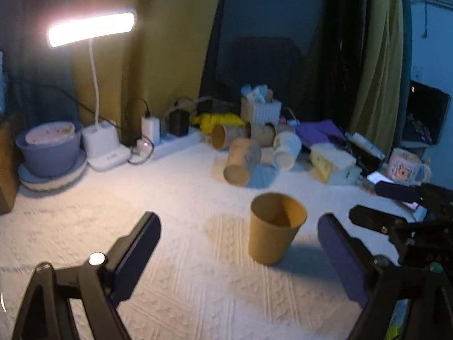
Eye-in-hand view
The desk lamp is where the white cup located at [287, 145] has to end up. Which way does it move, left or right? left
Which direction, right or left, gets the purple bowl located at [56, 153] over to the white cup? right
Quick check: is the white cup more than 96 mm wide? Answer yes or no. no
Taking the purple bowl located at [56, 153] as the reference, is the desk lamp farther or closer from the camera's point of view? farther
When the white cup is the comparison point, does the purple bowl located at [56, 153] sit closer to the camera or farther from it? closer
